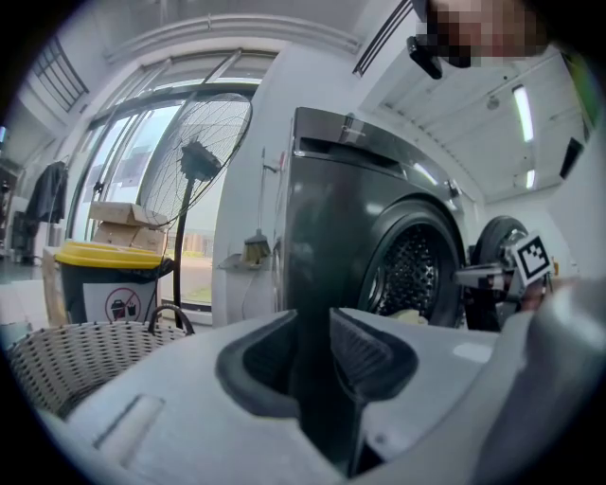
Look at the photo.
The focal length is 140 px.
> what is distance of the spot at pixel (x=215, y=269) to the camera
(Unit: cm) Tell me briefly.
It's 76.1cm away.
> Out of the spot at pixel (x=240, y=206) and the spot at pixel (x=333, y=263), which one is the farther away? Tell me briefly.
The spot at pixel (x=240, y=206) is the more distant one.
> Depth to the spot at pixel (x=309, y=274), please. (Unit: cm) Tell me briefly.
The spot at pixel (x=309, y=274) sits about 16.3cm away.
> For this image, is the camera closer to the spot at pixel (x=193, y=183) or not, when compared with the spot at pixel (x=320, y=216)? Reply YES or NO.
NO
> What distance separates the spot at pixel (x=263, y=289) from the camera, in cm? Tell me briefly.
Its depth is about 64.1cm.
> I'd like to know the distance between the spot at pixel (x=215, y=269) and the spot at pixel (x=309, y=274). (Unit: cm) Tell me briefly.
approx 83.4cm
